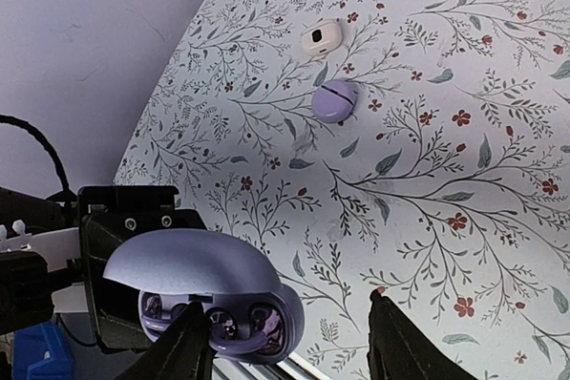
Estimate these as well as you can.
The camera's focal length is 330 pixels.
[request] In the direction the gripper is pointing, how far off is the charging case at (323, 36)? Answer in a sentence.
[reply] For the fingertips to be even with the charging case at (323, 36), the arm must advance 33.4 centimeters.
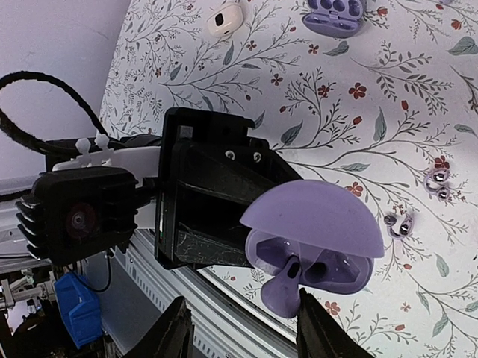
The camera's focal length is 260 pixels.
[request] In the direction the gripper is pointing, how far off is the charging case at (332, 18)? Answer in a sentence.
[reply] For the fingertips to be even with the charging case at (332, 18), the arm must advance 19.6 centimeters.
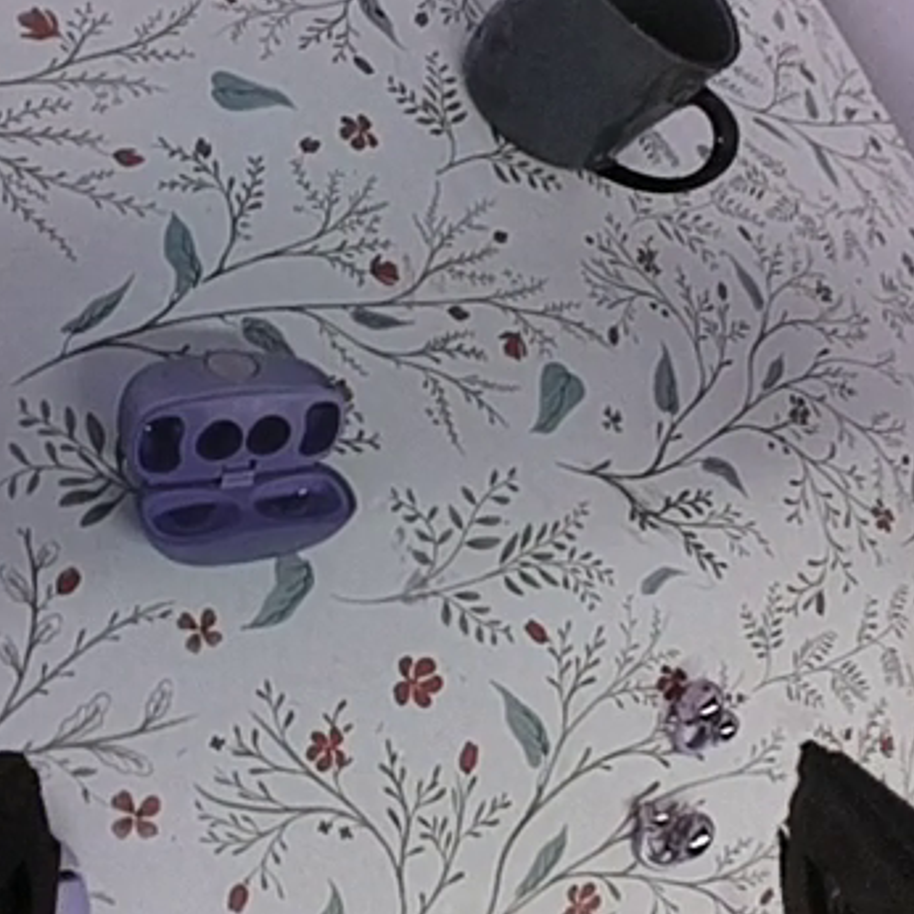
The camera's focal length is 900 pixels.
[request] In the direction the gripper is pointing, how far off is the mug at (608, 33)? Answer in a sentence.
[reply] For the fingertips to be even with the mug at (608, 33), the arm must advance 26.8 centimeters.
